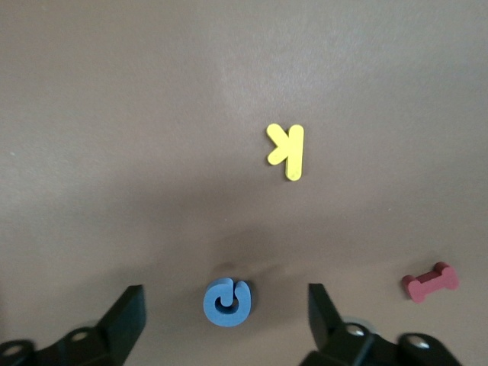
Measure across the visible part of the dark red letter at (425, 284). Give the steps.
Physical size ≈ 3.5 cm
Endpoints: (406, 292), (455, 272)
Apparent size = √((455 - 406)² + (292 - 272)²) = 53 px
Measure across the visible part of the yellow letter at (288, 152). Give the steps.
Physical size ≈ 2.0 cm
Endpoints: (270, 152), (303, 152)
Apparent size = 303 - 270 = 33 px
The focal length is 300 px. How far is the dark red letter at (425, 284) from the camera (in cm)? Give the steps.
Distance from the camera = focal length · physical size / apparent size = 300 · 3.5 / 53 = 19.8 cm
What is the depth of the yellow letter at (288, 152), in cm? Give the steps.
Distance from the camera = focal length · physical size / apparent size = 300 · 2.0 / 33 = 18.2 cm
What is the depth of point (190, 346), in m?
0.21
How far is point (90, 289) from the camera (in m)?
0.20
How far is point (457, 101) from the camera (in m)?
0.18
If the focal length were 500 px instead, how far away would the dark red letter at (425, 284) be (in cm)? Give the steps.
Distance from the camera = focal length · physical size / apparent size = 500 · 3.5 / 53 = 33.0 cm
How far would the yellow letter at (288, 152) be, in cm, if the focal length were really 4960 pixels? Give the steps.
Distance from the camera = focal length · physical size / apparent size = 4960 · 2.0 / 33 = 300.6 cm
